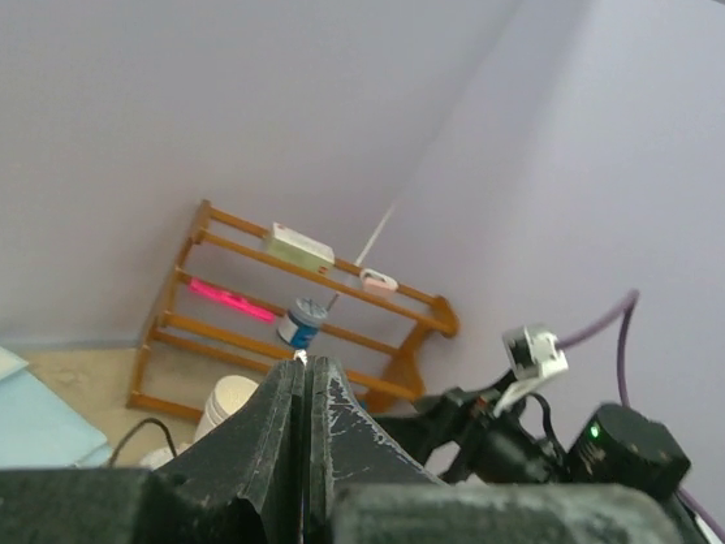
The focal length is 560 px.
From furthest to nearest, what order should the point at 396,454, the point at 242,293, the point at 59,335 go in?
the point at 242,293
the point at 59,335
the point at 396,454

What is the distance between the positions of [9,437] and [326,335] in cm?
52.9

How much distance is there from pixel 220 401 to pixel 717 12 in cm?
88.2

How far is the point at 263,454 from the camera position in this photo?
0.08m

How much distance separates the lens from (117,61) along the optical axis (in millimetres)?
690

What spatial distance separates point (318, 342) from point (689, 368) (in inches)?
23.05

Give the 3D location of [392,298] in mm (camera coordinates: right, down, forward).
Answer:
(53, 49, 1030)

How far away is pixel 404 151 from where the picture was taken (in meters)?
1.10

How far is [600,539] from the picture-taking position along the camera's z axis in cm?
3.2

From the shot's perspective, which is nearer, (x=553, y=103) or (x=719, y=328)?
(x=719, y=328)

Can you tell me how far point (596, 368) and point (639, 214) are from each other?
0.24 meters

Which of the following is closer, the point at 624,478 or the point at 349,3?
the point at 624,478

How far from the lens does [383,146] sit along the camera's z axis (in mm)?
1054

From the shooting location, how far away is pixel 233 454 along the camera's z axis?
82 mm

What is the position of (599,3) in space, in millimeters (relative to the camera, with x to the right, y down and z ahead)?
(378, -431, 906)

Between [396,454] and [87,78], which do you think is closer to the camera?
[396,454]

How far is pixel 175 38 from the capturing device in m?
0.71

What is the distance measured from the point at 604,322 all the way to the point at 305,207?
545 millimetres

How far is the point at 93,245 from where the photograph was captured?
2.733 ft

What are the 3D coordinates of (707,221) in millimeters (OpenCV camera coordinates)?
(473, -69, 783)

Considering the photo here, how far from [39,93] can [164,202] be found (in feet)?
0.80

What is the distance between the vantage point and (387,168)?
3.606 feet

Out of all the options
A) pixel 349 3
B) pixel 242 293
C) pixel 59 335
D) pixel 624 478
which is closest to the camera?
pixel 624 478
